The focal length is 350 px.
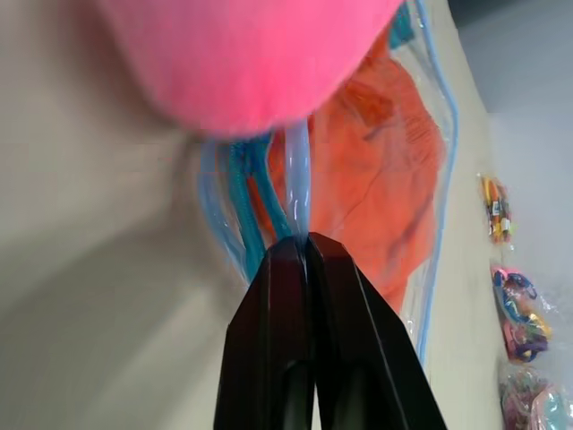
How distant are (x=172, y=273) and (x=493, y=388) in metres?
0.48

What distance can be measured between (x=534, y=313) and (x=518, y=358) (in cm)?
7.7

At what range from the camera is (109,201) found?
107mm

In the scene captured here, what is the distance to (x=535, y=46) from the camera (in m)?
0.85

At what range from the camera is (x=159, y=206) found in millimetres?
118

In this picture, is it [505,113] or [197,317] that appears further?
[505,113]

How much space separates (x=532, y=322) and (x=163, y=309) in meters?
0.63

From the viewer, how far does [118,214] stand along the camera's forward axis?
10.8 centimetres

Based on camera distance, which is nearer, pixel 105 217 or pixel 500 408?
pixel 105 217

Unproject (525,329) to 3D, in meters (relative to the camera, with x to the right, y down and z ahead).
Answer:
(0.389, 0.178, 0.548)

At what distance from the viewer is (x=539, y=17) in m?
0.83

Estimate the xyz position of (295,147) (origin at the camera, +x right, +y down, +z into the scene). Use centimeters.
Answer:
(0.5, -1.9, 9.8)

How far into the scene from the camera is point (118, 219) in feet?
0.35

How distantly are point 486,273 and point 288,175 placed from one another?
56.5 cm

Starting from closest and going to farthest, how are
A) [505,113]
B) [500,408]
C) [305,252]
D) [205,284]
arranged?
[305,252] < [205,284] < [500,408] < [505,113]

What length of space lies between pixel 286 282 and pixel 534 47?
3.580ft

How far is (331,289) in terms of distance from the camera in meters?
0.07

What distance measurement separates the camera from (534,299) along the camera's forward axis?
568mm

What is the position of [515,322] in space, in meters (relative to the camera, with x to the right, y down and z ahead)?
(0.373, 0.167, 0.549)

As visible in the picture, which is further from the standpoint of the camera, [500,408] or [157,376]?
[500,408]

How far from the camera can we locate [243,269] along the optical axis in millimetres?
127

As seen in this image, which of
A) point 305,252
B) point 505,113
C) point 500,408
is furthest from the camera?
point 505,113

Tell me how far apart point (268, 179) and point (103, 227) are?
0.05 meters
